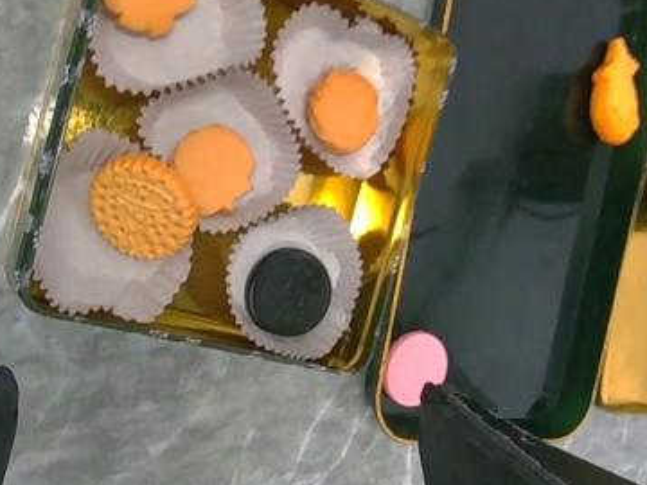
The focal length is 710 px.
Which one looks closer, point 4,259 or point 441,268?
point 4,259

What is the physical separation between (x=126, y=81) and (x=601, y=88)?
306 mm

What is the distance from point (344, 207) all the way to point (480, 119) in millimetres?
118

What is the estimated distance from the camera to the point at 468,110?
42.9cm

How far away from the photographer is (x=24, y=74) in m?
0.299

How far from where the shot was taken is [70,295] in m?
0.287

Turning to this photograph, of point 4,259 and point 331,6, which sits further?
point 331,6

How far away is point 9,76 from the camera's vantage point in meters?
0.296

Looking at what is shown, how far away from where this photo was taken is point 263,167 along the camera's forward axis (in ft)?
1.123

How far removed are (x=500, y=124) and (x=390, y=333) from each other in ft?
0.467

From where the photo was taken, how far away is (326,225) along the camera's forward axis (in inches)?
14.23

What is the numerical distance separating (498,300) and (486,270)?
2.4cm

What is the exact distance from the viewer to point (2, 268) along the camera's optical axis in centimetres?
30.1

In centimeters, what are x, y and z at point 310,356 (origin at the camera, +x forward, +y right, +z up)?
(35.6, -0.7, -5.8)

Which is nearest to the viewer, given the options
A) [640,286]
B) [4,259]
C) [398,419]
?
[4,259]

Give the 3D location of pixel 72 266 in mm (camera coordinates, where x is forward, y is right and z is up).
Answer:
(294, -108, -10)

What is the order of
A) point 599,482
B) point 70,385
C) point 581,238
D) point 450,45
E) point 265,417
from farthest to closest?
point 581,238
point 265,417
point 450,45
point 70,385
point 599,482

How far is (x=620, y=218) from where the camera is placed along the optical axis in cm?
48.6

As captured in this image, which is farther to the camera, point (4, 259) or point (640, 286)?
point (640, 286)

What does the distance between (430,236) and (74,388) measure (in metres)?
0.219

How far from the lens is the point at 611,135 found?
1.547 feet

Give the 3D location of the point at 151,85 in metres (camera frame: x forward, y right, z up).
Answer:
(0.312, -0.076, 0.069)

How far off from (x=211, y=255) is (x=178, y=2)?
0.372 ft
